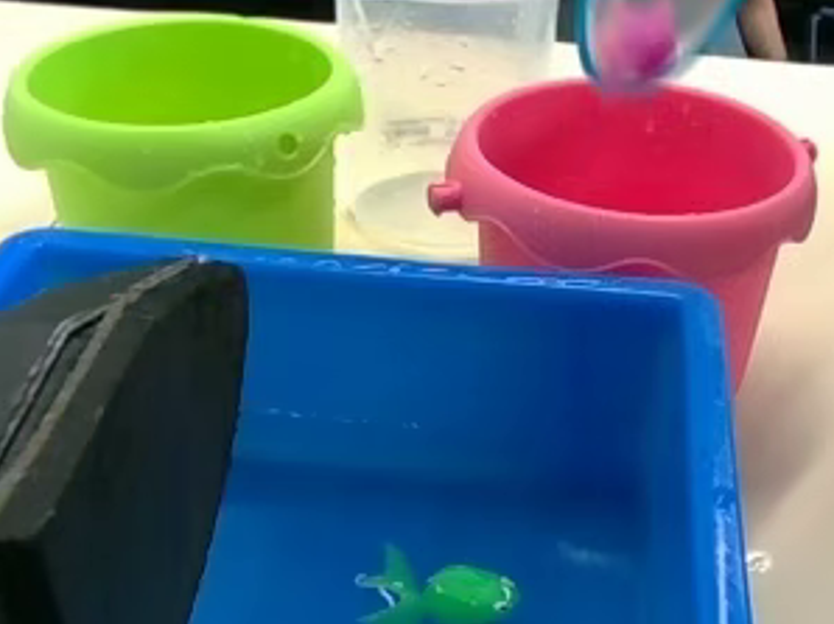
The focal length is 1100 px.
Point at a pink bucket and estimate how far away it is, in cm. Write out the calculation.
Pixel: (684, 186)
Edges: (474, 115), (774, 260)
Apparent size = √((774 - 474)² + (260 - 115)²) = 333 px
Actual size ≈ 10.5 cm
Depth = focal length · actual size / apparent size = 1100 · 10.5 / 333 = 34.7 cm
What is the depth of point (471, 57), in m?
0.43
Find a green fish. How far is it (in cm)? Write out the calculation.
Pixel: (465, 594)
Edges: (362, 619), (477, 568)
Apparent size = √((477 - 362)² + (619 - 568)²) = 126 px
Actual size ≈ 3.1 cm
Depth = focal length · actual size / apparent size = 1100 · 3.1 / 126 = 27.1 cm
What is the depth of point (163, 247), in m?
0.30
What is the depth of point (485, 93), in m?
0.44
